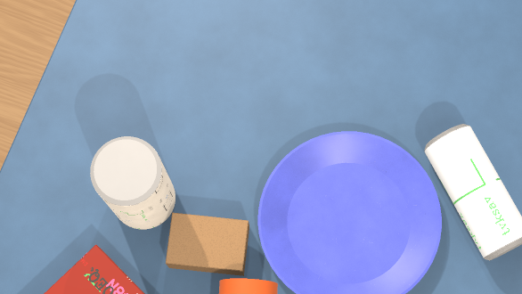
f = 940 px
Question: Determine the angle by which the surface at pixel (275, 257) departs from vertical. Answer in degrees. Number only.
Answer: 60

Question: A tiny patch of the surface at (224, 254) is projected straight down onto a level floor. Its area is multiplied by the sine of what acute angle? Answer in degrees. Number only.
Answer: 90

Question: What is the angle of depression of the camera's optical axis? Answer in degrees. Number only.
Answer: 74

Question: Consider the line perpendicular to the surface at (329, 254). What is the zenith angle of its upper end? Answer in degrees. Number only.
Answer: 0

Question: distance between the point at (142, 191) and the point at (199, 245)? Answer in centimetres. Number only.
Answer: 10.4

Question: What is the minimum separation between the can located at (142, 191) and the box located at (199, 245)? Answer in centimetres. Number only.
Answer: 0.6

